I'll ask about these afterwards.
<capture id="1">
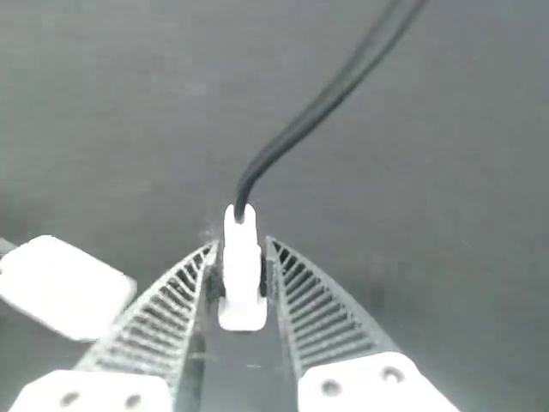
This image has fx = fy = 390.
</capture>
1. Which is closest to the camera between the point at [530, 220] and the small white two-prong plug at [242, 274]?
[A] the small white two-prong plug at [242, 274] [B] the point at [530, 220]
A
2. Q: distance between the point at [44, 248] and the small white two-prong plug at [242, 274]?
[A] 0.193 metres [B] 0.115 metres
B
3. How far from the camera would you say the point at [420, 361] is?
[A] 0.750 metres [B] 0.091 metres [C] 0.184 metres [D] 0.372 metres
C
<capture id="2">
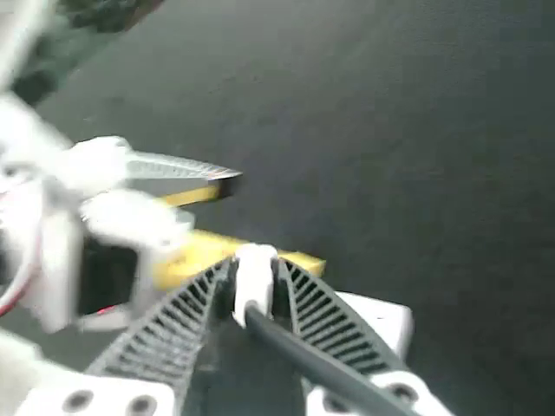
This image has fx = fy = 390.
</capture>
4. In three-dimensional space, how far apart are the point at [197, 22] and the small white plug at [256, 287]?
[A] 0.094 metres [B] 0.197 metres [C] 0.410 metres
C
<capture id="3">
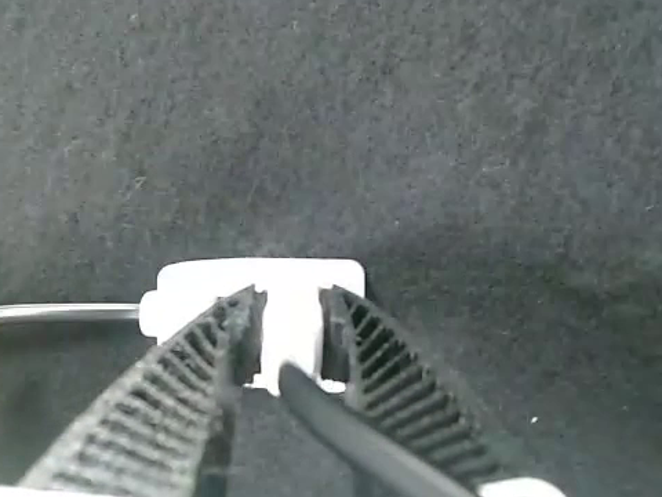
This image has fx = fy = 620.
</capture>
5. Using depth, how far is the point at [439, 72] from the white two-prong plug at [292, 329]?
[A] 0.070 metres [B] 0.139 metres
A
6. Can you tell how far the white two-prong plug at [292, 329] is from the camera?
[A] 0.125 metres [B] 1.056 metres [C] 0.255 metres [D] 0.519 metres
A
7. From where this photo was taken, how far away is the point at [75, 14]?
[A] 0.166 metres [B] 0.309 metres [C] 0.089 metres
A
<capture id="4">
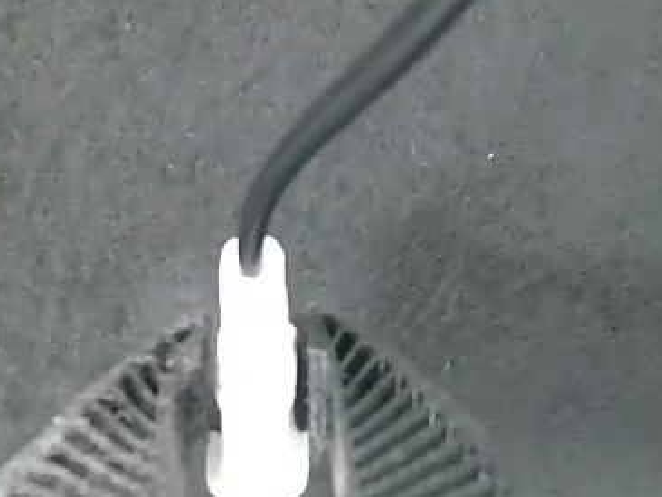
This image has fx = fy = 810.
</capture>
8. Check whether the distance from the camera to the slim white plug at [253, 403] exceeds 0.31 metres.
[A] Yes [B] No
B
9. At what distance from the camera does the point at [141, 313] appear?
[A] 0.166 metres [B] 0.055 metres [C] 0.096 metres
A
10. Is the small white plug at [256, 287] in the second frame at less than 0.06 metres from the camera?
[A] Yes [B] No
B
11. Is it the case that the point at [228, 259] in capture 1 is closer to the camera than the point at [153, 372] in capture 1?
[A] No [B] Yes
A
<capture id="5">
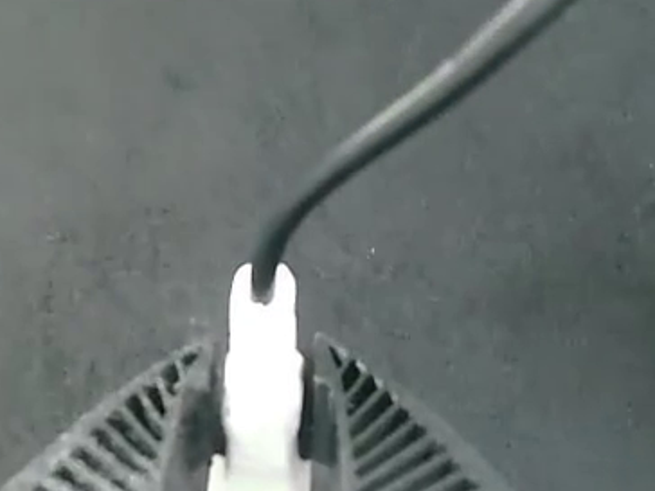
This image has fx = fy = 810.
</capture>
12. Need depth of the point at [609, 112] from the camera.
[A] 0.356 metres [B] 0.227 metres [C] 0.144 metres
B
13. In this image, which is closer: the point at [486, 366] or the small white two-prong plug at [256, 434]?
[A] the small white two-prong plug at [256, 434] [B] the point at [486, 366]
A
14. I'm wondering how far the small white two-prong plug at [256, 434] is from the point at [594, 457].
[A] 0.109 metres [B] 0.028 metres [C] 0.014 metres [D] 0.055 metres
A
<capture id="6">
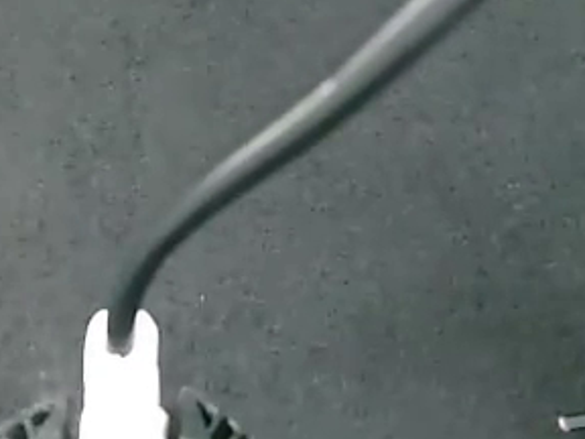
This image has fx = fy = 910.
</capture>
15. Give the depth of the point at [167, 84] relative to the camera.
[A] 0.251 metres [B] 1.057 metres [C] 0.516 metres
A
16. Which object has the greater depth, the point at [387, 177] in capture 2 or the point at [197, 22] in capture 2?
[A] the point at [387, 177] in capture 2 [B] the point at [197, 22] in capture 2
B
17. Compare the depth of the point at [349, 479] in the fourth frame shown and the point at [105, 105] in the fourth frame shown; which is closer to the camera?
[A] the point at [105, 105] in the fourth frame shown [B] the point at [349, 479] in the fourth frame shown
B
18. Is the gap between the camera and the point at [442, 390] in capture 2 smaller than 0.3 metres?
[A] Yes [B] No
A
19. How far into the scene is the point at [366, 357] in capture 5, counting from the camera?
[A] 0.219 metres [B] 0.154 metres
A
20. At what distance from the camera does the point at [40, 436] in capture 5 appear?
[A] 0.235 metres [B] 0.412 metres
A
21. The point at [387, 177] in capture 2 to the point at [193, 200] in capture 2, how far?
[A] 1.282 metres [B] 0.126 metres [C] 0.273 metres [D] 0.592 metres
B
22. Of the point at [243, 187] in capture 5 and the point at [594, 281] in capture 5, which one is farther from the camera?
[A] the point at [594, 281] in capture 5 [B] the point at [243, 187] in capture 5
B
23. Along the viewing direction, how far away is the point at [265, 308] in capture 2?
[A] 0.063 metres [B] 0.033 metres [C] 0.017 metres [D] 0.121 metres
D
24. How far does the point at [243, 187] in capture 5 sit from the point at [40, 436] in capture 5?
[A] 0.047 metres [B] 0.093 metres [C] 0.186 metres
B
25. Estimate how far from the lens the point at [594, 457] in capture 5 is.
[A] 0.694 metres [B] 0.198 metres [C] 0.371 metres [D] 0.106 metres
B
